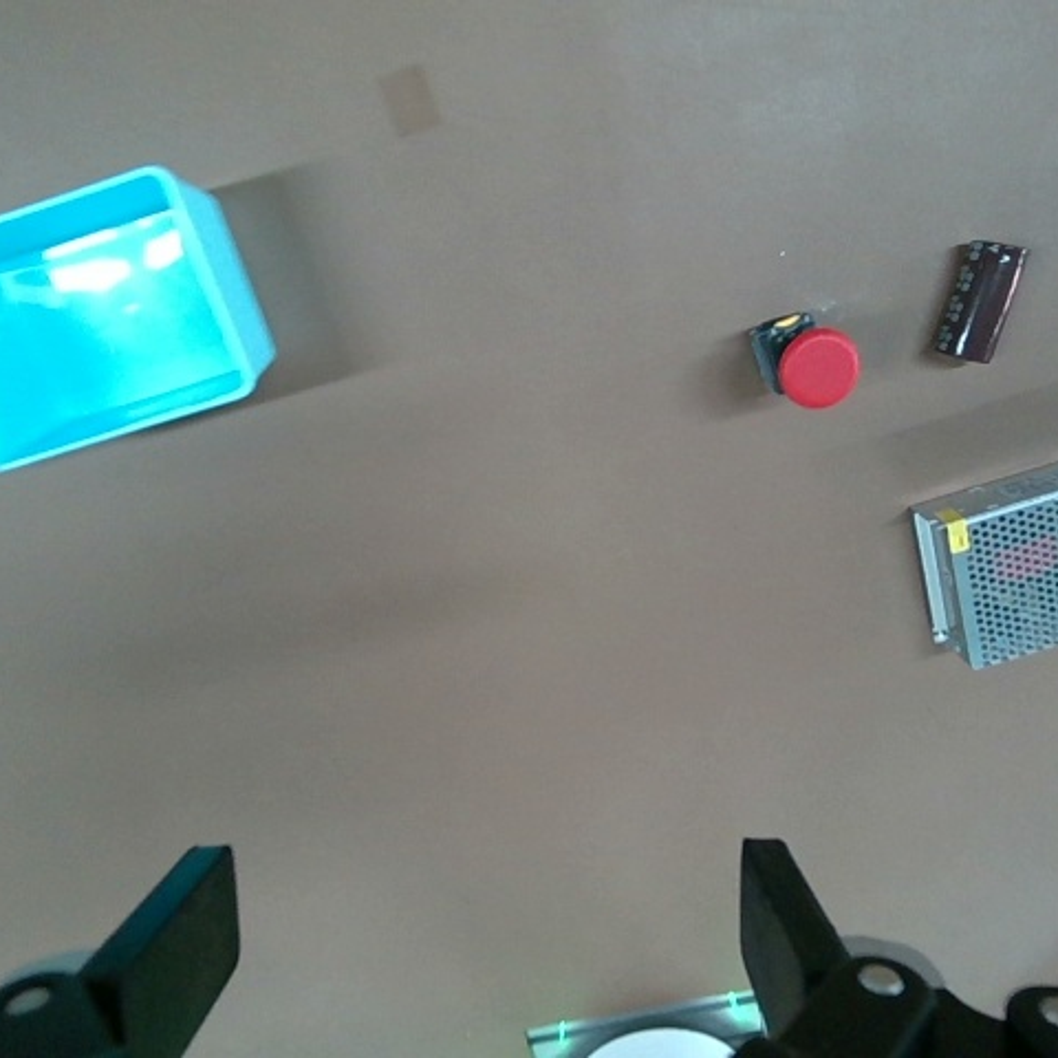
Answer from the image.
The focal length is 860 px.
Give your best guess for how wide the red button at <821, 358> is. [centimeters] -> The real width of the red button at <821, 358> is roughly 3.8 centimeters.
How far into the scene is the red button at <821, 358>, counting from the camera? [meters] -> The camera sees the red button at <821, 358> at a depth of 0.410 meters.
